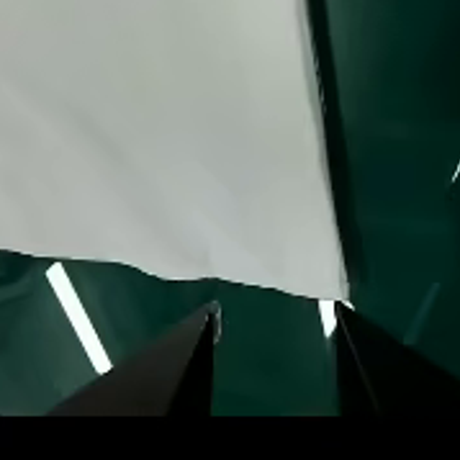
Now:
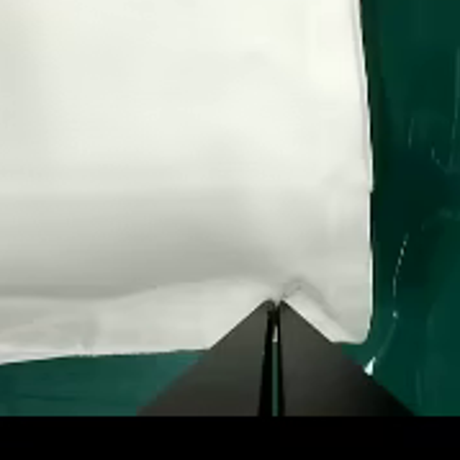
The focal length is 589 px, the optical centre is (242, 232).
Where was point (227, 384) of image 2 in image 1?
on the gripper
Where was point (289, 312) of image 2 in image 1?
on the gripper
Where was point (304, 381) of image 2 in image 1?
on the gripper
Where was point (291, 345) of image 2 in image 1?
on the gripper
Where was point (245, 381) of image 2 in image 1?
on the gripper
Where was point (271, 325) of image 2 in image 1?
on the gripper
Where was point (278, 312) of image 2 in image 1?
on the gripper
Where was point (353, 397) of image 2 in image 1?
on the gripper
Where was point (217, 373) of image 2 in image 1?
on the gripper
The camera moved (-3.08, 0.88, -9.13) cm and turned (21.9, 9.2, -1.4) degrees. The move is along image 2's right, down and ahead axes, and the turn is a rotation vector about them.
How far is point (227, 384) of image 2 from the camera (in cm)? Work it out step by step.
Match in image 1: it moves with the camera, so can't triangulate
Depth by eye ≈ 11.4 cm
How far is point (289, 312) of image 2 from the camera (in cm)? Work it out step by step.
Match in image 1: it moves with the camera, so can't triangulate
Depth by eye ≈ 15.8 cm
